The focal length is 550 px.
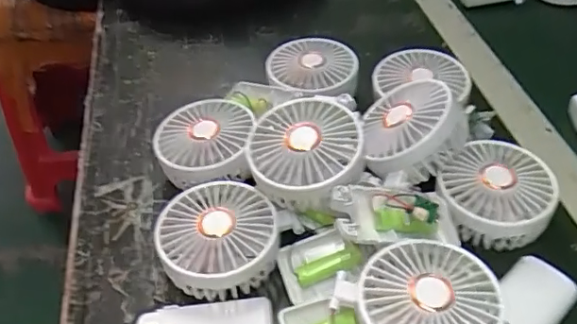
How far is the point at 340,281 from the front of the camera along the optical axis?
0.361 meters

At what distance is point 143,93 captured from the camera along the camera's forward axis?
23.57 inches

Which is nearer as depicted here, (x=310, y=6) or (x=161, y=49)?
(x=161, y=49)

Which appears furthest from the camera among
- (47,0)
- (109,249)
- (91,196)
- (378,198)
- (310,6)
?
(47,0)

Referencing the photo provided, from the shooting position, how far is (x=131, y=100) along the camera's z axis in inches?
23.43

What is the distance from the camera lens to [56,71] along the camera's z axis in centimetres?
132.0

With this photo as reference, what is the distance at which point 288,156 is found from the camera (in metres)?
0.403

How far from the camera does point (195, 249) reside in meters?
0.388

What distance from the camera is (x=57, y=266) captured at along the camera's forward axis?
4.713 feet

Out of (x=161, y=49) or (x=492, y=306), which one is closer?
(x=492, y=306)

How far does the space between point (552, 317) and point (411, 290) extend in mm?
115

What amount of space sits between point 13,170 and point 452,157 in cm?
137.4

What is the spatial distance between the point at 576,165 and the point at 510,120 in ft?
0.295

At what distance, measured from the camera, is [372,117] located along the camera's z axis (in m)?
0.455

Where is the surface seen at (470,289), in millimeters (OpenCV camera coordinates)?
(112, 78, 334)

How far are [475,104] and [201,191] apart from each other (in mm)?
252

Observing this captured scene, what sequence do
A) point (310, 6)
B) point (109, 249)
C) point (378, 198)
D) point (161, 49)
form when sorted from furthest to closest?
point (310, 6) → point (161, 49) → point (109, 249) → point (378, 198)

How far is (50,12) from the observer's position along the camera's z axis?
1197 millimetres

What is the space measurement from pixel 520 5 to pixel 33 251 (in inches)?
50.58

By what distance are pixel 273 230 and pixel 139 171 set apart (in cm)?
17.0

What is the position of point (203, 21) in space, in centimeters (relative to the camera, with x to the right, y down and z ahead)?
(-10.9, -18.1, 70.5)

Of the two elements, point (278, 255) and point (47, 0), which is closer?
point (278, 255)

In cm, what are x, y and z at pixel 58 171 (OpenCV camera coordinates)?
(-58.9, 2.4, 142.1)
